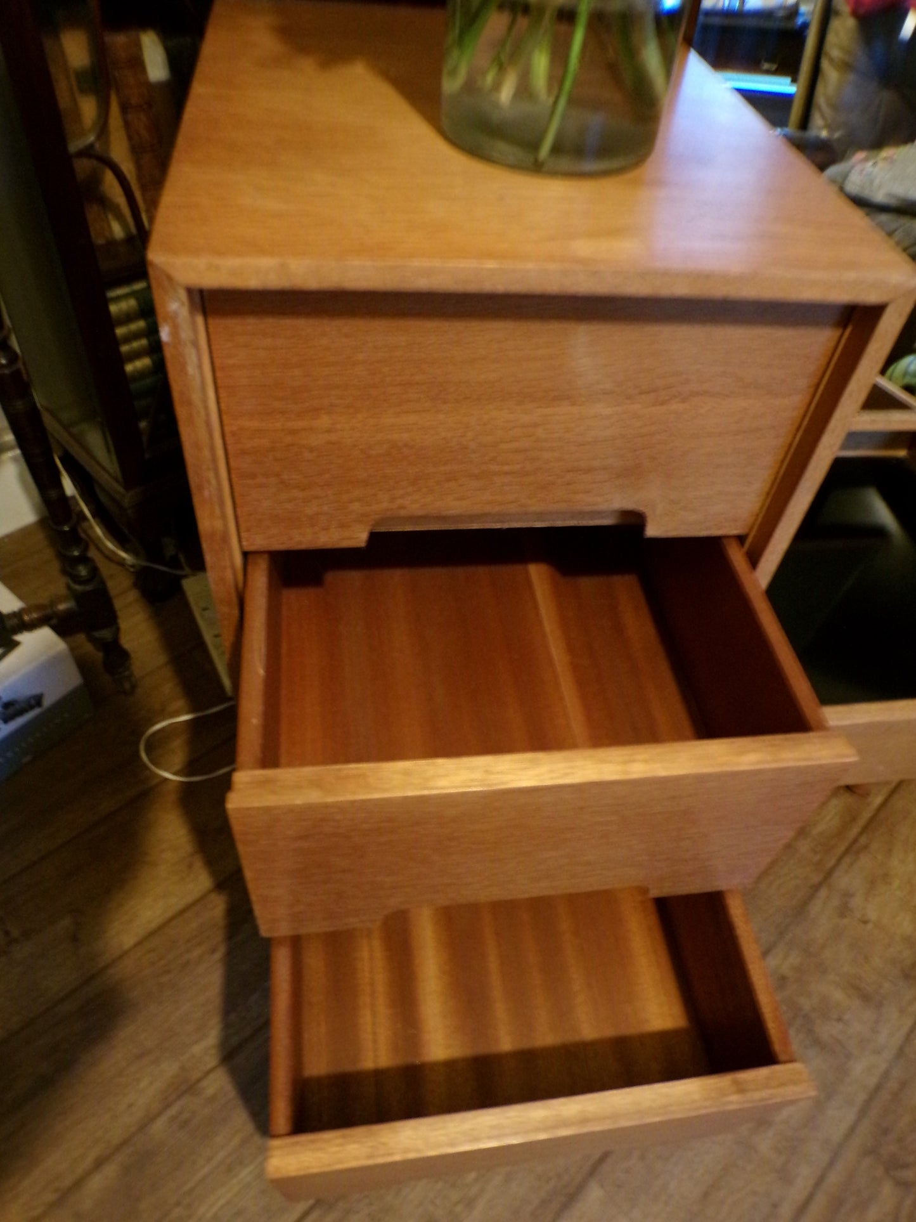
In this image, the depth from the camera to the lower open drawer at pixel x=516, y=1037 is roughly 805 mm.
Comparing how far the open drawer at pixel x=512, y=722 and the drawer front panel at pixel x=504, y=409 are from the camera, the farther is the open drawer.
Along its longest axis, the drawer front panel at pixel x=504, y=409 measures 350 mm.
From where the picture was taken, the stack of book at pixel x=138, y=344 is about 1016 mm away.
